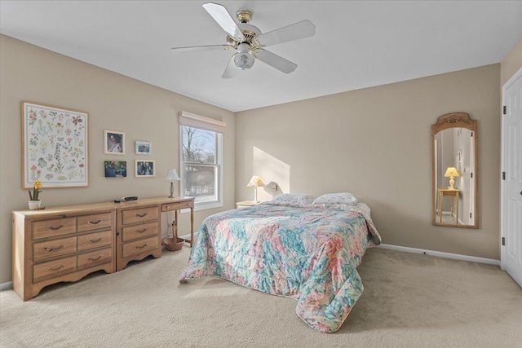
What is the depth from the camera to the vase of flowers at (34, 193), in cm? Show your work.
Opposite edges: (35, 180), (33, 210)
True span across the view ≈ 29.8 cm
Span in pixels = sqrt((35 - 33)^2 + (210 - 180)^2) = 30 px
Focal length ≈ 260 px
Depth = focal length * true span / span in pixels = 260 * 29.8 / 30 = 258.3 cm
